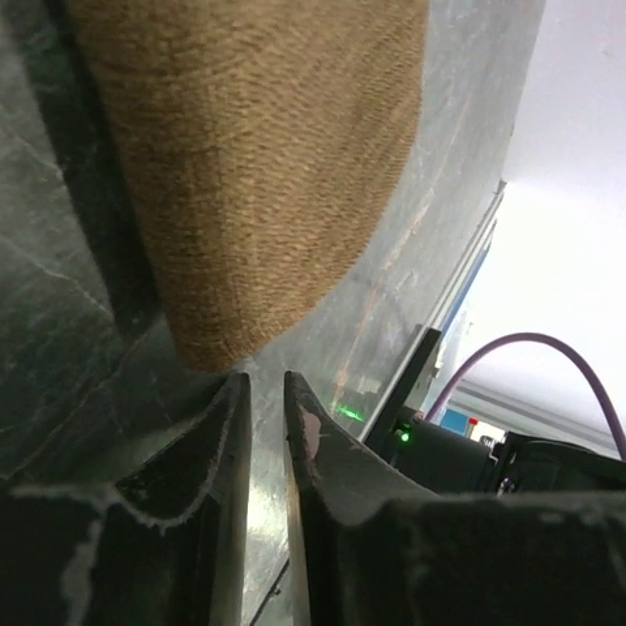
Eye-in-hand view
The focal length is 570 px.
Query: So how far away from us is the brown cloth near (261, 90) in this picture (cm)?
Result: 7.0 centimetres
